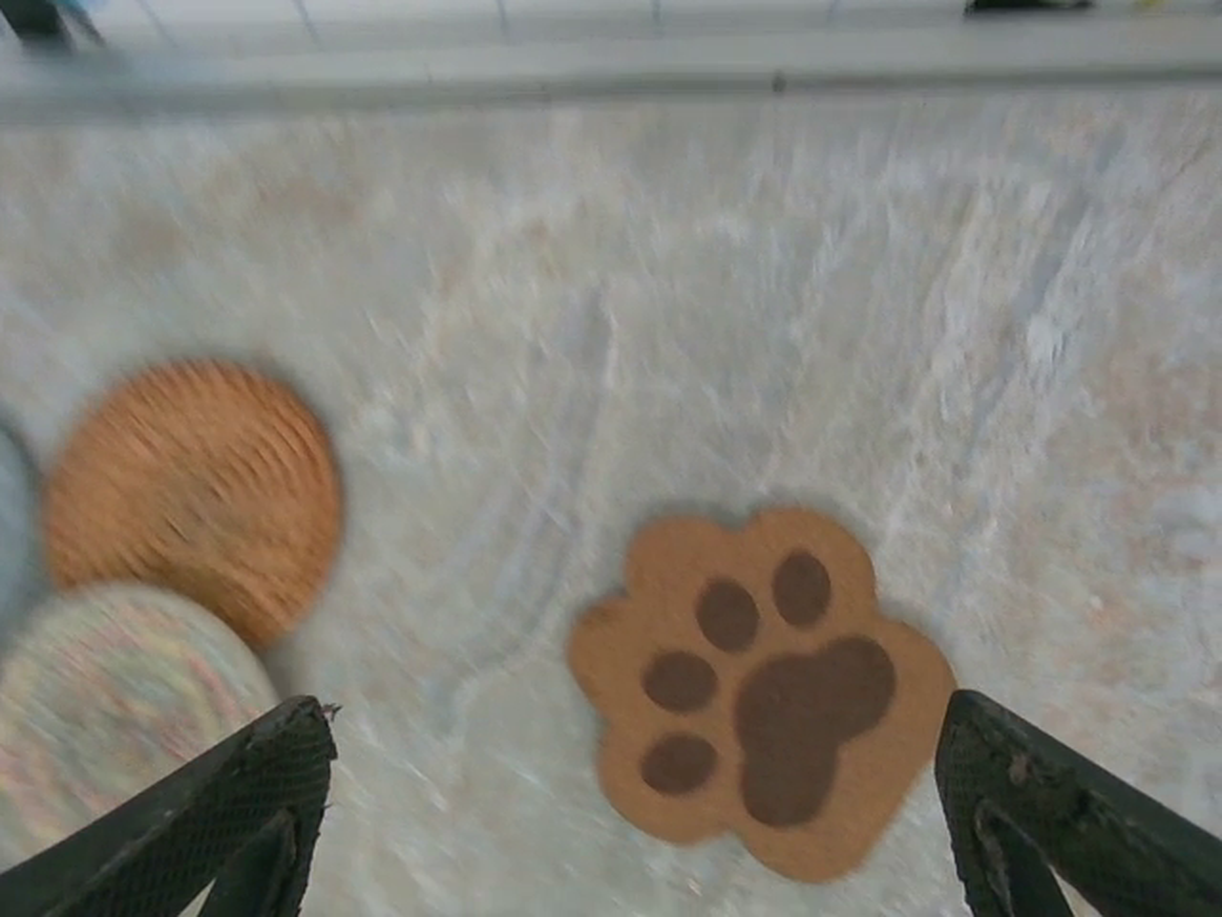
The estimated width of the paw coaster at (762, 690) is 11 centimeters.
